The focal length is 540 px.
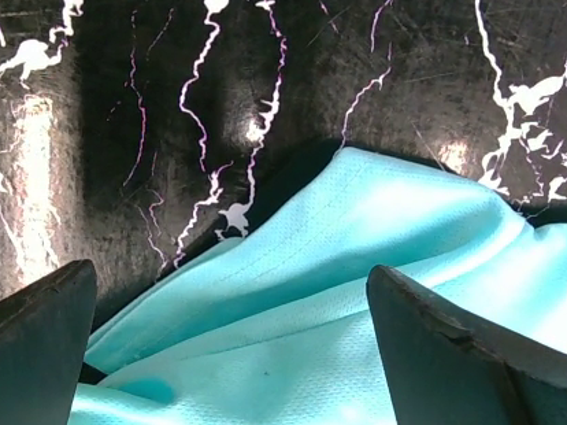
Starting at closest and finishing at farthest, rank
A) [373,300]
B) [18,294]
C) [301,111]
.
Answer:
[18,294], [373,300], [301,111]

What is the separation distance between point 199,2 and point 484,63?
3.73 inches

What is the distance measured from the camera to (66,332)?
0.392 feet

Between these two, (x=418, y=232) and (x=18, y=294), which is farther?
(x=418, y=232)

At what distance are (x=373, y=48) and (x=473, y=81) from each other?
0.121 ft

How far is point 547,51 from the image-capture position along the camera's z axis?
0.599 ft

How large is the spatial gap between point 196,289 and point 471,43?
121mm

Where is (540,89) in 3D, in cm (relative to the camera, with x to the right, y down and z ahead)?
(8.7, -4.2, 18.7)

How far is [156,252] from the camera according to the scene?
7.10 inches

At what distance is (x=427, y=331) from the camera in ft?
0.349

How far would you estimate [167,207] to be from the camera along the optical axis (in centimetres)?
17.6

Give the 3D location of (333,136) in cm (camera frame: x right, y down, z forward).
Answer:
(1.6, -2.5, 17.8)

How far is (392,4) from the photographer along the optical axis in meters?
0.167

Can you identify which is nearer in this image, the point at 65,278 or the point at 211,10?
the point at 65,278

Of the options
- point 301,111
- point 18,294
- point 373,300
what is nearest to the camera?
point 18,294

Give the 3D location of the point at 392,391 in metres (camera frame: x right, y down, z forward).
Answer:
(0.026, 0.043, 0.132)

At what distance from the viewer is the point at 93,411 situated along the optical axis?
0.521 feet

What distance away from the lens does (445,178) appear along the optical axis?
0.179 m

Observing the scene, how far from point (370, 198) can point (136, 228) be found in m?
0.078

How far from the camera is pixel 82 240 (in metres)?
0.174

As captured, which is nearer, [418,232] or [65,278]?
[65,278]

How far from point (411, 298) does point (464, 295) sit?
2.66 inches
